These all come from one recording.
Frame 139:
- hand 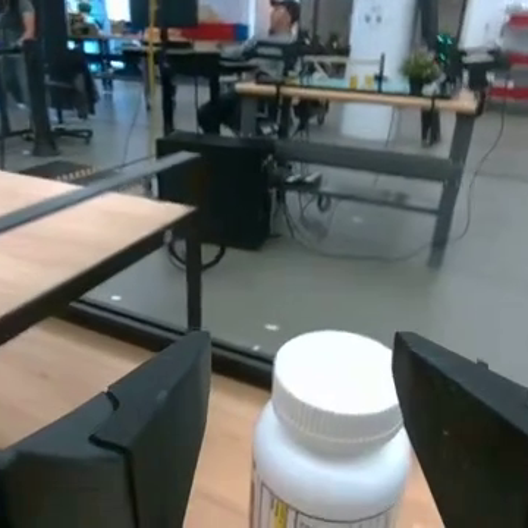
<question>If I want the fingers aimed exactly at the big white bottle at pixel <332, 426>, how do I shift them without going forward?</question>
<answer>right by 1.4 centimetres / down by 5.5 centimetres</answer>
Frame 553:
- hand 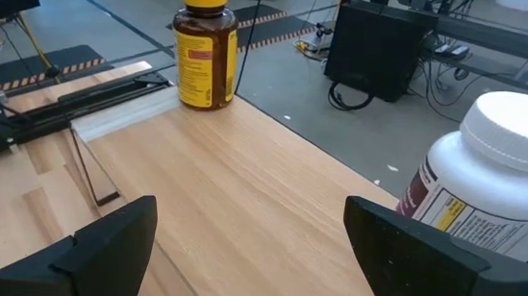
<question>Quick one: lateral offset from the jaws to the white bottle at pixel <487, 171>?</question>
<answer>right by 13.1 centimetres</answer>
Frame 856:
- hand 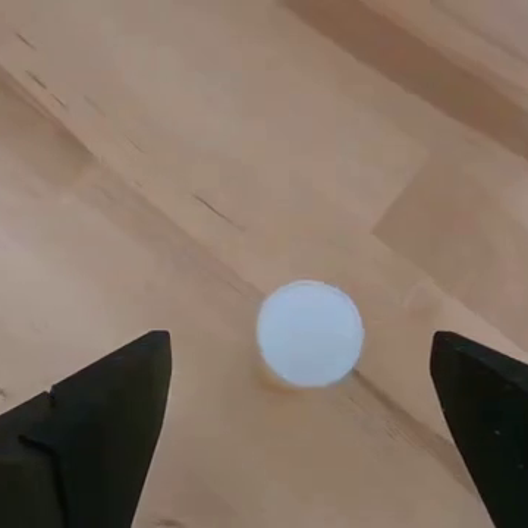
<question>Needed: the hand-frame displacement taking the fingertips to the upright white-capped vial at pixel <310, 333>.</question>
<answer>right by 0.1 centimetres / up by 0.2 centimetres / forward by 0.3 centimetres</answer>
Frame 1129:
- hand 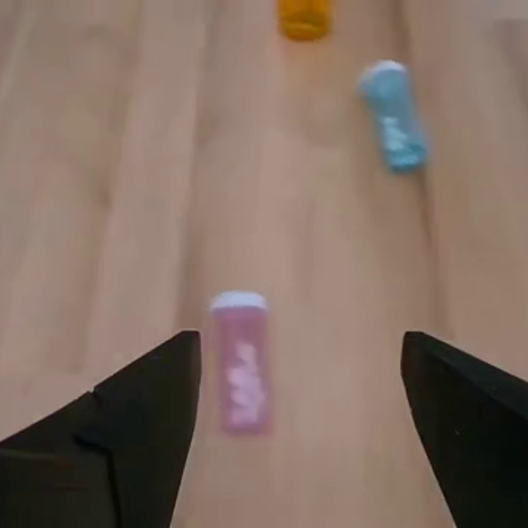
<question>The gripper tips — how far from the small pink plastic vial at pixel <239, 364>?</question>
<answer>roughly 12.9 centimetres</answer>
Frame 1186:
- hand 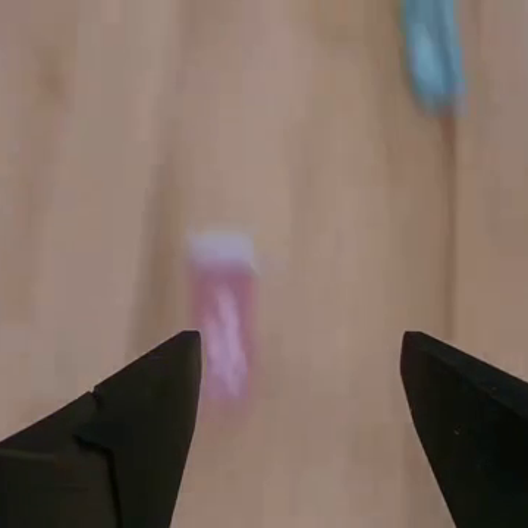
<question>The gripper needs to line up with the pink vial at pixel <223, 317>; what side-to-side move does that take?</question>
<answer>left by 2.7 centimetres</answer>
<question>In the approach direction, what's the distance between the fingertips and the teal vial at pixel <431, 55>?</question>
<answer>roughly 14.7 centimetres</answer>
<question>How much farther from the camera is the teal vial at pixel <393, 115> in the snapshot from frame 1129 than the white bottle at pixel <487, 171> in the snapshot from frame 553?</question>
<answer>11.1 centimetres</answer>
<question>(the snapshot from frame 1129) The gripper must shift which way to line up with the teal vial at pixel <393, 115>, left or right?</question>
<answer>right</answer>
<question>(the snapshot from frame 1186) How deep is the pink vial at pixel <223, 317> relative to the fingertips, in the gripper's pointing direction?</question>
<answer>roughly 8.3 centimetres</answer>
